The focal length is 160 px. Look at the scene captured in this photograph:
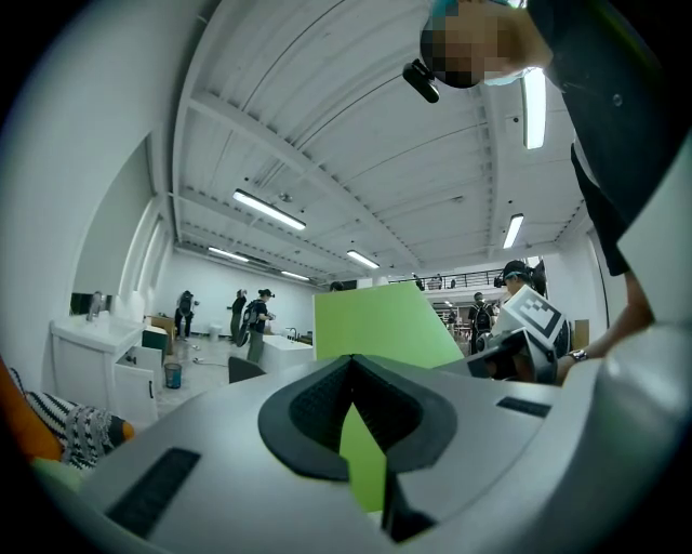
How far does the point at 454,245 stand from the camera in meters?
3.315

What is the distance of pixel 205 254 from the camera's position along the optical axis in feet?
12.475

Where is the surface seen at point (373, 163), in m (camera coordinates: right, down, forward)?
(0.288, -1.301, 1.680)

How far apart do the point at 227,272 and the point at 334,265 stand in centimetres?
335.0

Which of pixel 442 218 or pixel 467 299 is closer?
pixel 442 218

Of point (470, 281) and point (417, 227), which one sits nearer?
point (417, 227)

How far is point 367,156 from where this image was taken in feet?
5.196

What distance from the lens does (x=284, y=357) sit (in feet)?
7.980

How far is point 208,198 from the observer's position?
2.171m

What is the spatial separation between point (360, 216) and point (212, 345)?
4745 mm

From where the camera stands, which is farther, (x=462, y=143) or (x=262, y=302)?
(x=262, y=302)

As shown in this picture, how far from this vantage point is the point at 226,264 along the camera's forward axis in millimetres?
4191

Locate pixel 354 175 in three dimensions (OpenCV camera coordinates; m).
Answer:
(0.064, -1.255, 1.875)

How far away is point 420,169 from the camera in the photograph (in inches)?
65.05

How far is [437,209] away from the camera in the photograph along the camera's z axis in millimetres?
2295

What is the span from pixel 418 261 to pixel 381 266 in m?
1.067

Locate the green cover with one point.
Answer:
(384, 326)

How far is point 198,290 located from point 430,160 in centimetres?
592.9
